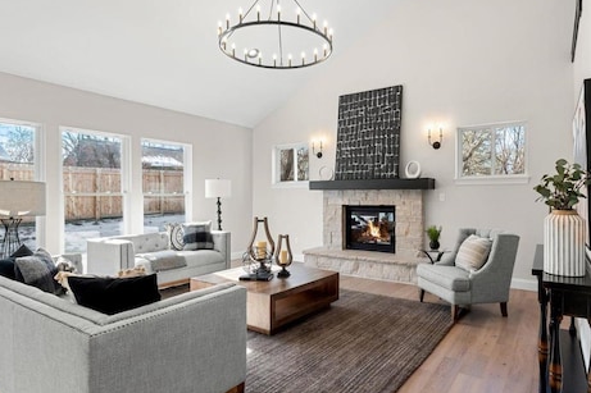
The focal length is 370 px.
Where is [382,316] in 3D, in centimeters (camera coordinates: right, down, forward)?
(92, 126, 377)

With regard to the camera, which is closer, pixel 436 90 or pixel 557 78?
pixel 557 78

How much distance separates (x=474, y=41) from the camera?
4.91 m

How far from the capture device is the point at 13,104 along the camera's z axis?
15.8 feet

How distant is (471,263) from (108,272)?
4163 millimetres

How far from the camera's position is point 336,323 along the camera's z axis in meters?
3.62

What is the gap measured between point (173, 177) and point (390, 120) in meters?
3.84

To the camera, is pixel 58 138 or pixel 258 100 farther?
pixel 258 100

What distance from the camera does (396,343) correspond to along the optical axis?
122 inches

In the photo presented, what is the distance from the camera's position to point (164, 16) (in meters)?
4.62

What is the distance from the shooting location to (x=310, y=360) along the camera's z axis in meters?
2.84

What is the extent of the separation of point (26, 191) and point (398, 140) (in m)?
4.59

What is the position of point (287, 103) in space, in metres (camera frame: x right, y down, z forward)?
(-0.12, -1.81, 7.15)

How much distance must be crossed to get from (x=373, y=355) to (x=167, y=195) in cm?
477

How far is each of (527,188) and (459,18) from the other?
2.57m

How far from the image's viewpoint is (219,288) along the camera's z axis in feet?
7.26

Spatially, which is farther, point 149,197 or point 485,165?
point 149,197

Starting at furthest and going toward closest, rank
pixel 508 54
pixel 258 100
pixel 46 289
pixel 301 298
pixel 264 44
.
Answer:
1. pixel 258 100
2. pixel 264 44
3. pixel 508 54
4. pixel 301 298
5. pixel 46 289

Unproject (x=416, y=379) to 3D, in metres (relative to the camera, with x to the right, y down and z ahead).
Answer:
(0.86, 1.30, 2.52)

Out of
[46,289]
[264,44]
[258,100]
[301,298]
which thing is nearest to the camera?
[46,289]

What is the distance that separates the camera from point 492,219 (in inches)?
189

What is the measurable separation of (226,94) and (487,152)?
4.33m

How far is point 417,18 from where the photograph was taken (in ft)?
17.7
